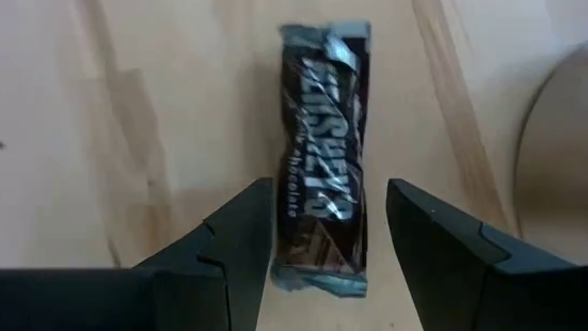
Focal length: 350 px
Q1. does the dark brown candy bar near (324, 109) fall within 1 centimetre of gripper tips
(yes/no)
A1. no

